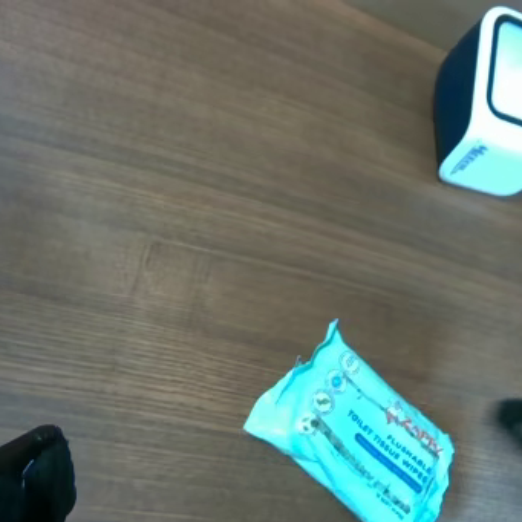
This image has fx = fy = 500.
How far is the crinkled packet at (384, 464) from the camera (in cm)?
29.8
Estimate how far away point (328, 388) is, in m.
0.285
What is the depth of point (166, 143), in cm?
33.2
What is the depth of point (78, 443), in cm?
25.1
